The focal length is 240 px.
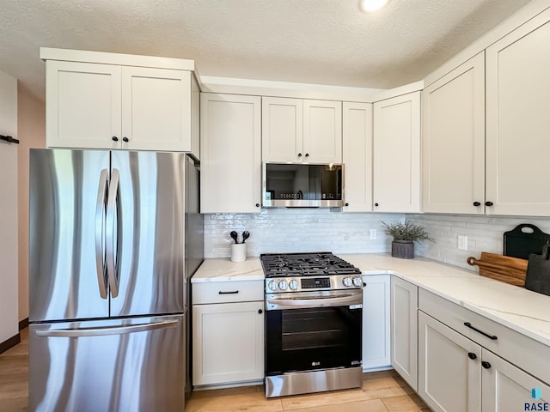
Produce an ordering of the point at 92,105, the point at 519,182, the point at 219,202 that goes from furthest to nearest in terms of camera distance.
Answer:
the point at 219,202 → the point at 92,105 → the point at 519,182

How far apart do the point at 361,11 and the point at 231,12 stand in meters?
0.84

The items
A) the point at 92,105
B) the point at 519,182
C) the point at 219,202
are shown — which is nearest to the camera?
the point at 519,182

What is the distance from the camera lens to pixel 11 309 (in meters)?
2.50

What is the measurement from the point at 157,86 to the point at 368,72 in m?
1.89

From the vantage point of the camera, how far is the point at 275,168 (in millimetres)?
2143

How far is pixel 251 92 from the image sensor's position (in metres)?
2.20

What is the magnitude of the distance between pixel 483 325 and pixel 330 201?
4.30ft

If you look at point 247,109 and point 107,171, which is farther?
point 247,109

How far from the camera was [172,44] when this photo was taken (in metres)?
1.92

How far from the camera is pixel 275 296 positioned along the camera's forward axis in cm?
180

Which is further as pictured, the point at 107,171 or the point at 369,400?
the point at 369,400

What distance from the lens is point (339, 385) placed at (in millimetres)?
1895

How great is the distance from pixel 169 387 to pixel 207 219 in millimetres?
1364

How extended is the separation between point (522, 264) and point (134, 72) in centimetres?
288

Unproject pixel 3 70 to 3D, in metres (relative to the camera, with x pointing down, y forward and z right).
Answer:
(-1.30, 2.34, -2.60)

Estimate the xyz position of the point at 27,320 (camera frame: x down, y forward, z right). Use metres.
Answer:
(1.34, 2.84, -2.89)

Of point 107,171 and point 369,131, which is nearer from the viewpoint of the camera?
point 107,171

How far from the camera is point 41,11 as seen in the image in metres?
1.58

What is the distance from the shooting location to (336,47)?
194cm

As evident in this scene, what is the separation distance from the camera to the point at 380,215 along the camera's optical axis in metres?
2.72

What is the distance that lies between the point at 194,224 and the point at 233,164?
632 millimetres

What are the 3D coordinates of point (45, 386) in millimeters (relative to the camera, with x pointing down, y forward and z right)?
(1125, 1518, -1429)
